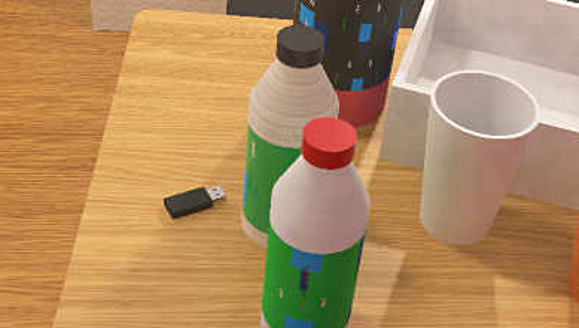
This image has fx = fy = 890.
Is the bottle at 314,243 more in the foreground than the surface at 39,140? yes
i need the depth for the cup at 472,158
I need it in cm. The range from the camera to the cup at 472,158 is 59.0 centimetres.
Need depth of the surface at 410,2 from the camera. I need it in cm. The surface at 410,2 has a depth from the camera of 92.1 centimetres.
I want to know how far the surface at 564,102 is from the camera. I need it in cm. The range from the camera to the surface at 564,102 is 80.0 centimetres.
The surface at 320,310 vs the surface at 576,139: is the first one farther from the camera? no
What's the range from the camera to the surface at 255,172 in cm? Relative to the camera, the surface at 255,172 sits at a depth of 60.5 centimetres.
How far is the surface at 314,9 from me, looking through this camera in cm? From where the picture was taken, the surface at 314,9 is about 68.6 centimetres away.
